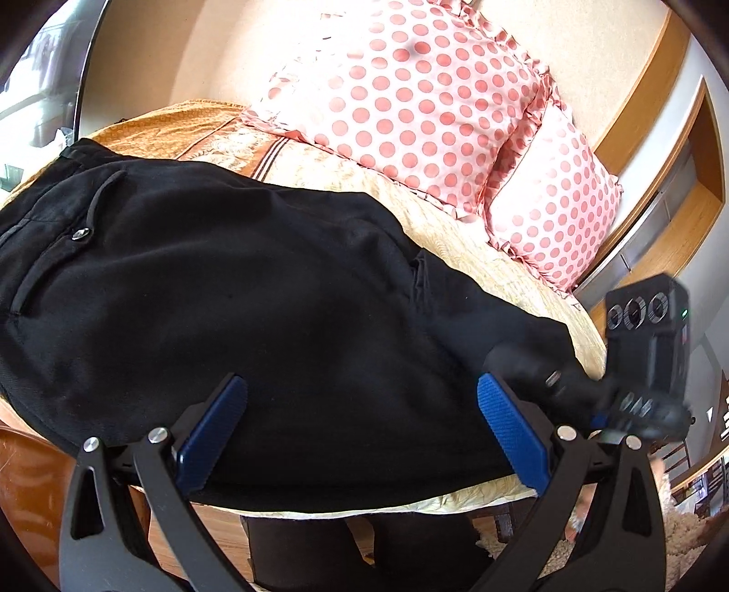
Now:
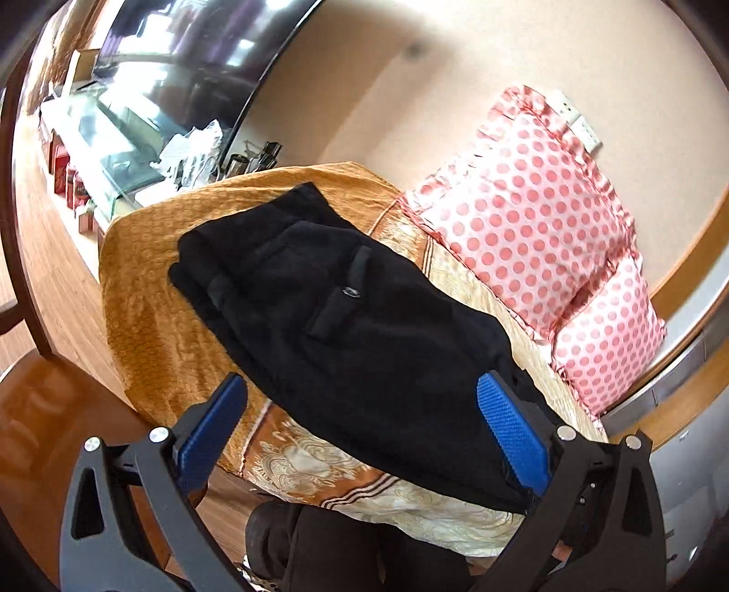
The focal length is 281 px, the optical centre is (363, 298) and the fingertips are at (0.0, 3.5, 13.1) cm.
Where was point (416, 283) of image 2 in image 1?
[199, 186]
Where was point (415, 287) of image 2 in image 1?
[192, 190]
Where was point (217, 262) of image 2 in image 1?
out of view
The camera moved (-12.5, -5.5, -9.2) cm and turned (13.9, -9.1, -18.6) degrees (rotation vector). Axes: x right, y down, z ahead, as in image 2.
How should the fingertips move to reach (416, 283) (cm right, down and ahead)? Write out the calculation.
Same point in image 1: (199, 186)
Lens distortion: too large to triangulate
Depth by eye ≈ 29.1 cm
Right of the camera = (x − centre x) × depth ÷ focal length = (416 − 363) × 29.1 ÷ 281 = 5.5 cm
Down from the camera = (y − centre y) × depth ÷ focal length = (283 − 298) × 29.1 ÷ 281 = -1.6 cm
From the fingertips = (right, down, depth) − fingertips = (5.5, -1.6, 29.1) − (0.0, 3.5, 13.1) = (5.5, -5.1, 16.0) cm
Between the fingers? no
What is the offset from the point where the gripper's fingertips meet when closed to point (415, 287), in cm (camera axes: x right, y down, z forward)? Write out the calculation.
Same point in image 1: (192, 190)
Lens distortion: too large to triangulate
Depth by eye ≈ 28.6 cm
Right of the camera = (x − centre x) × depth ÷ focal length = (415 − 363) × 28.6 ÷ 281 = 5.3 cm
Down from the camera = (y − centre y) × depth ÷ focal length = (287 − 298) × 28.6 ÷ 281 = -1.1 cm
From the fingertips = (right, down, depth) − fingertips = (5.3, -1.1, 28.6) − (0.0, 3.5, 13.1) = (5.3, -4.6, 15.5) cm
Between the fingers? no
